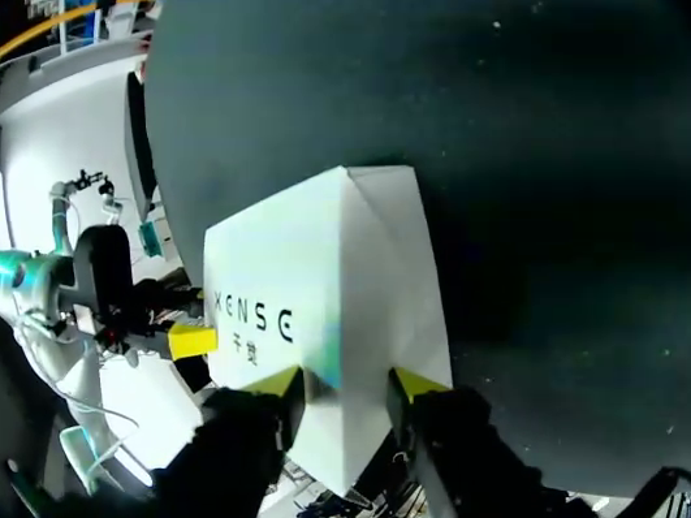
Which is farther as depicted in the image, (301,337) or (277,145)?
(277,145)

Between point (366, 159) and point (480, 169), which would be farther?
point (366, 159)

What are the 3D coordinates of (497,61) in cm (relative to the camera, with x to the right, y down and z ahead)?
(5.7, -7.3, 7.0)

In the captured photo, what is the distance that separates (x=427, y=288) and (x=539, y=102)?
9.2cm

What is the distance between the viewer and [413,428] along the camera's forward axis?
70mm

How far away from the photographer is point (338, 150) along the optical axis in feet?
0.465

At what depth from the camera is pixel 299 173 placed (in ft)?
0.564

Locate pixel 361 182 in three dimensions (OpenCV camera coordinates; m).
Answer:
(0.006, -0.027, 0.094)

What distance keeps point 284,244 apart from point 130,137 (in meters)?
1.406

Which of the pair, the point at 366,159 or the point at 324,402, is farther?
the point at 366,159

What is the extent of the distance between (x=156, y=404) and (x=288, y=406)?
3570 mm

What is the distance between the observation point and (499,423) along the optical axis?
129mm

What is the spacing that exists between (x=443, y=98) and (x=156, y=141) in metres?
0.651

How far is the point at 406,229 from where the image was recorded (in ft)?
0.368

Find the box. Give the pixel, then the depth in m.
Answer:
(324, 281), 0.096 m

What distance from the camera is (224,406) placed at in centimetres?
6.9

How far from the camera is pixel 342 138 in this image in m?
0.137

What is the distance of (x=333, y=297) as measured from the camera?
9.2cm
